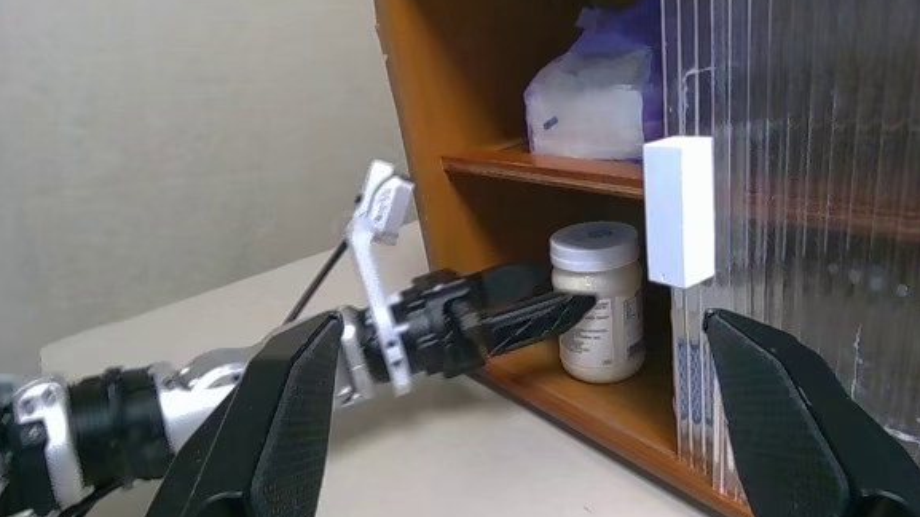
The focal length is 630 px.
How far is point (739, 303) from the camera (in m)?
0.254
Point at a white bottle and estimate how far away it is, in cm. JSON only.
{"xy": [593, 256], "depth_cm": 35.6}
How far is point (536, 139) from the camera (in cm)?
36.7
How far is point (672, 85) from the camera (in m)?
0.242
